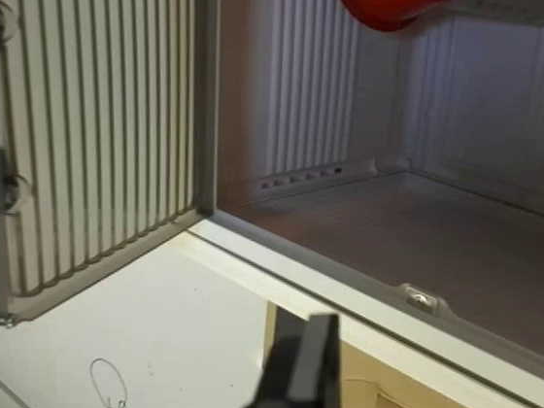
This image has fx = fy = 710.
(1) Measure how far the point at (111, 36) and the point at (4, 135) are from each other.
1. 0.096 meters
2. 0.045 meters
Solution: 1
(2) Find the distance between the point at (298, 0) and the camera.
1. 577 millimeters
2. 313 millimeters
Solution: 1
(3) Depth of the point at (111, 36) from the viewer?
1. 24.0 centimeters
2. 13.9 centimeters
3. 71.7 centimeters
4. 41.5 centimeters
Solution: 4
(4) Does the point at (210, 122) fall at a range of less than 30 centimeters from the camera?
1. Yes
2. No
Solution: 2
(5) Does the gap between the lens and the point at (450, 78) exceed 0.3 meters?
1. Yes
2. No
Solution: 1
